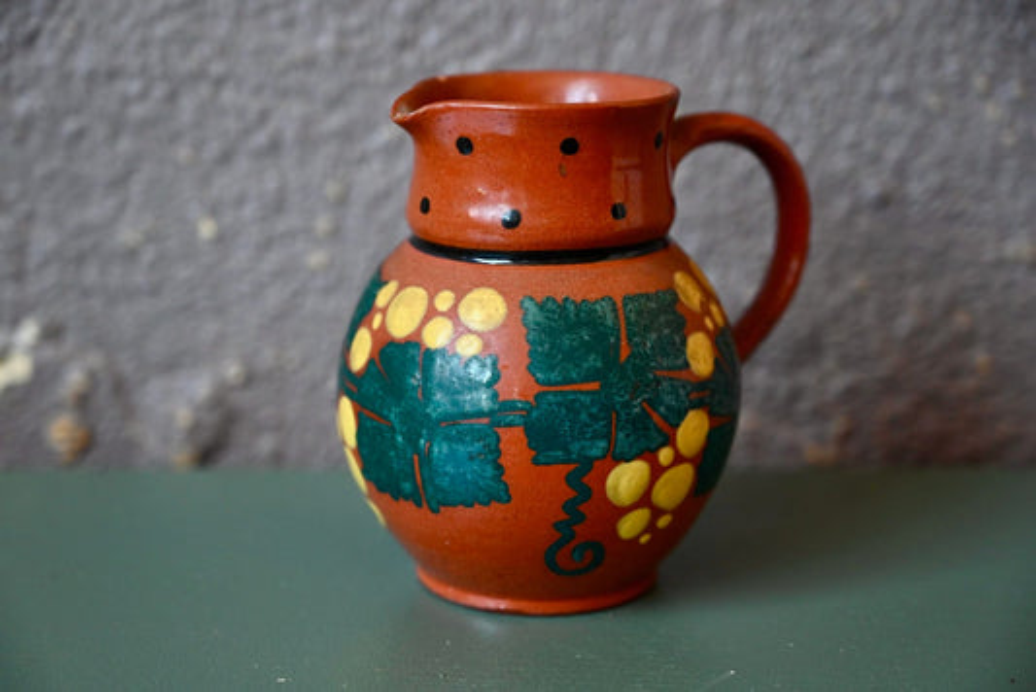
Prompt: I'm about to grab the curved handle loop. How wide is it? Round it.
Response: Best guess: 0.04 m.

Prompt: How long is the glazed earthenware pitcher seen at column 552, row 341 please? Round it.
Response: close to 0.16 m

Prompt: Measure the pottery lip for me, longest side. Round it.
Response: Somewhere around 0.09 m.

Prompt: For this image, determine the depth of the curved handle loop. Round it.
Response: Maybe 0.62 m.

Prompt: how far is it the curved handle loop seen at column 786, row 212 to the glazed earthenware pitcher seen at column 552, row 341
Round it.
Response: Roughly 0.12 m.

